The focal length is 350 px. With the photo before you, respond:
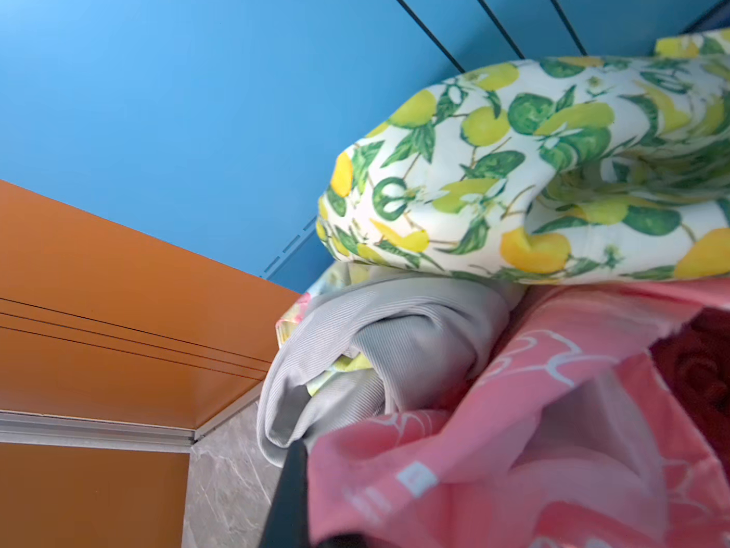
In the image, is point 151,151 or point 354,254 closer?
point 354,254

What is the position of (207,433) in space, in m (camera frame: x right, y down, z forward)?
(-0.378, 0.355, 0.806)

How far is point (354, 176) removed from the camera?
210 mm

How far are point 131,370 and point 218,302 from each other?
259 millimetres

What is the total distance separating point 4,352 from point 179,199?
435mm

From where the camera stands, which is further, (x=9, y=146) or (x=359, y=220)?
(x=9, y=146)

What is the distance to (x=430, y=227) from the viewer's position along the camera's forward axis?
0.591 feet

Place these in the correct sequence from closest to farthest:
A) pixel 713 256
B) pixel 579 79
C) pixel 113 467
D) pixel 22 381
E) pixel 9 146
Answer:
pixel 713 256 → pixel 579 79 → pixel 9 146 → pixel 22 381 → pixel 113 467

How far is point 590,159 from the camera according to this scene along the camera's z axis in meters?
0.181

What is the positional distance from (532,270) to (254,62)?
0.253 metres

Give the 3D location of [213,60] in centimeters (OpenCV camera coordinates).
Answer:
(-12.4, -16.3, 26.3)

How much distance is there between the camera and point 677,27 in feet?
1.132

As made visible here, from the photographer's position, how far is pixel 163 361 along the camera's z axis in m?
0.595

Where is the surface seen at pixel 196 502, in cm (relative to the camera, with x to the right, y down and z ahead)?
(-36.2, 45.6, 72.2)

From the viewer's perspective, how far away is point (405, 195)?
19.1 centimetres

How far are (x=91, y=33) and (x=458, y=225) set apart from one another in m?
0.291

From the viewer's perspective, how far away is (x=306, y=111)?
0.315 m

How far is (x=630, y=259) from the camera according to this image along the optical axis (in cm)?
15.4

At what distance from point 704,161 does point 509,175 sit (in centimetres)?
11.9

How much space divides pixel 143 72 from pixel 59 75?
6.6 cm

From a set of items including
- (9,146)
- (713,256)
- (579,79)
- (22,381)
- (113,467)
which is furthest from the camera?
(113,467)

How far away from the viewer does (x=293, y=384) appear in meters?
0.182
